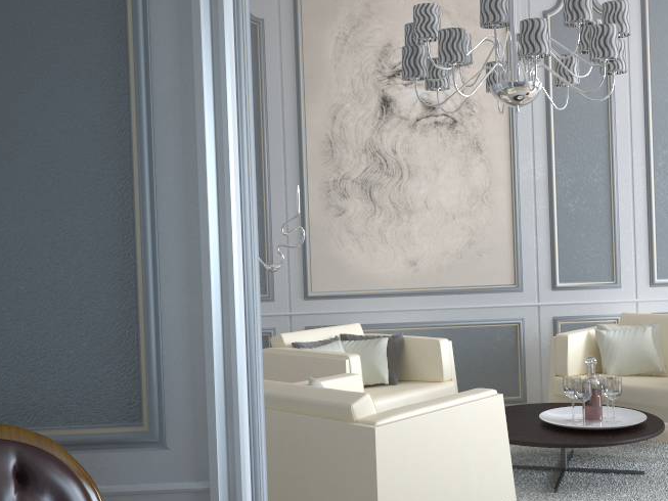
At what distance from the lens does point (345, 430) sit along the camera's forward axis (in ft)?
9.18

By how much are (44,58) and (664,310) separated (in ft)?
14.6

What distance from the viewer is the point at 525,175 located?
532cm

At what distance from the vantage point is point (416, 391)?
177 inches

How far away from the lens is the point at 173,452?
1709 millimetres

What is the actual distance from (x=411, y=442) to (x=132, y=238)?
142 centimetres

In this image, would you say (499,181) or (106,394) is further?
(499,181)

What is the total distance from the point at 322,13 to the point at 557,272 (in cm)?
206

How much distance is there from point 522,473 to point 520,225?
5.67 ft

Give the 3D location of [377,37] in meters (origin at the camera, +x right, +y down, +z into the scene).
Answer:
(0.26, -1.25, 5.31)

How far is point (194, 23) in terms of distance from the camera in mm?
1684

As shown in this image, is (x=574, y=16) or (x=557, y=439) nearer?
(x=574, y=16)

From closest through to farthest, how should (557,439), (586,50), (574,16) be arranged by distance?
(574,16) < (557,439) < (586,50)

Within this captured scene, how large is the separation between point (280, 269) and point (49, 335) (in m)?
3.65

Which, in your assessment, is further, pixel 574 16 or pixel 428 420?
pixel 574 16

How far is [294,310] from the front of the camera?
535 centimetres

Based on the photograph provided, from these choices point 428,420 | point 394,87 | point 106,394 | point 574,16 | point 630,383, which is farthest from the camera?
point 394,87

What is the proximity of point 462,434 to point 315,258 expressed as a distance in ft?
8.11

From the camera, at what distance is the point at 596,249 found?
532cm

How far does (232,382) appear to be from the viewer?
172 cm

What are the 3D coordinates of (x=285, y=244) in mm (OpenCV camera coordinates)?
(-254, -30, 4833)

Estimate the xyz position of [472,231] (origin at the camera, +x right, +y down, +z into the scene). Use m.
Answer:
(0.82, -0.11, 5.33)

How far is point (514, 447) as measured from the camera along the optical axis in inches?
179
